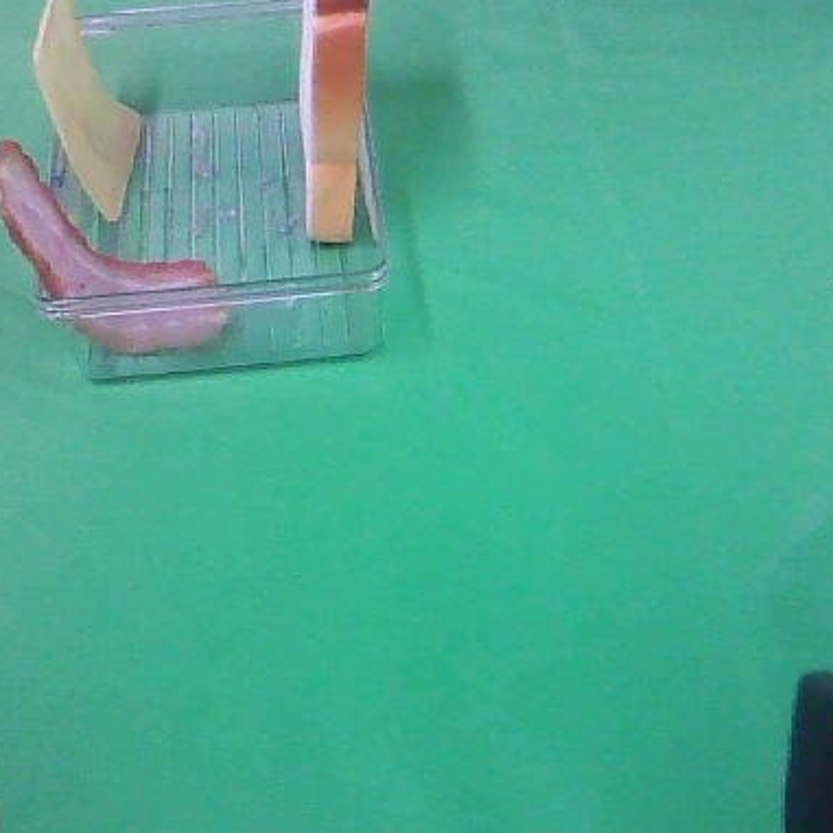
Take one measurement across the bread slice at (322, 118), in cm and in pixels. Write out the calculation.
Physical span ≈ 2.3 cm
Endpoints: (302, 118), (361, 119)
Apparent span = √((361 − 302)² + (119 − 118)²) = 59 px
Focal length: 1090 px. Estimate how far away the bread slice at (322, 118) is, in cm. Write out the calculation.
Depth = focal length × physical span ÷ apparent span = 1090 × 2.3 ÷ 59 = 42.5 cm
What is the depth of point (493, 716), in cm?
35.1
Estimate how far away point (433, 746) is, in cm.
34.6
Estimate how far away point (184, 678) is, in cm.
36.3
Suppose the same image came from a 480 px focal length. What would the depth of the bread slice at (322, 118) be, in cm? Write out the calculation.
Depth = focal length × physical span ÷ apparent span = 480 × 2.3 ÷ 59 = 18.7 cm
